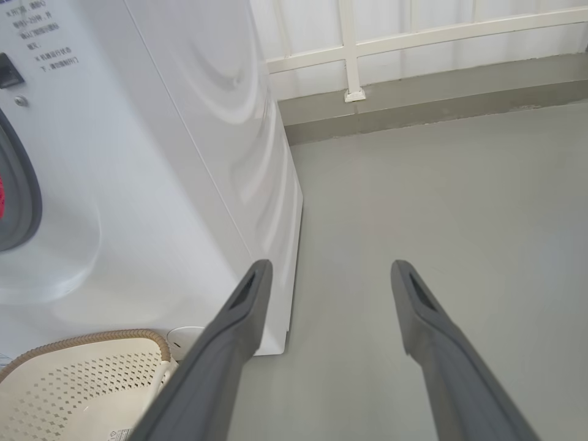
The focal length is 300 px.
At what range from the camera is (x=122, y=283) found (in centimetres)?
36.2

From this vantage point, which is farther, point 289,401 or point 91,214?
point 289,401

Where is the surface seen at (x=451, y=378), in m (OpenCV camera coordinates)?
(0.033, 0.033, 0.060)

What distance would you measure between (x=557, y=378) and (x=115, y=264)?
557 mm

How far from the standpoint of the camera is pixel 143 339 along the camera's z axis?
1.415 feet

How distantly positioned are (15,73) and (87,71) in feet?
0.236

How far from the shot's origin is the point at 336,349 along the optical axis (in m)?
0.471

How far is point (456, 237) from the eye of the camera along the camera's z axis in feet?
1.842

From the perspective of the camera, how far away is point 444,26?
867 millimetres

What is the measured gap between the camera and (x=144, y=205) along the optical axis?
0.904 feet

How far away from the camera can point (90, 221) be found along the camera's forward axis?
12.20 inches

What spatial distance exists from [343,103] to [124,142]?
868 mm

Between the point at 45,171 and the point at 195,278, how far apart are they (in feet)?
0.554

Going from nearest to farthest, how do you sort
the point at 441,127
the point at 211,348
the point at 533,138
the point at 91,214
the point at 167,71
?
the point at 211,348
the point at 167,71
the point at 91,214
the point at 533,138
the point at 441,127

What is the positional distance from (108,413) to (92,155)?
1.488ft

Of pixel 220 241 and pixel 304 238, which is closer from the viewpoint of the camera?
pixel 220 241

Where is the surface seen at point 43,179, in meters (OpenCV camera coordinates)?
(-0.229, -0.038, 0.292)

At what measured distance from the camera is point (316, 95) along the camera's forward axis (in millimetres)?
1083

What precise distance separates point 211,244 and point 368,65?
96.9cm

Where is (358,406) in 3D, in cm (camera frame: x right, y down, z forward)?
(8.9, 25.4, 40.4)

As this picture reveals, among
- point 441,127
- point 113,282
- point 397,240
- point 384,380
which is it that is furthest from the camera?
point 441,127

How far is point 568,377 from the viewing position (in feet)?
1.155
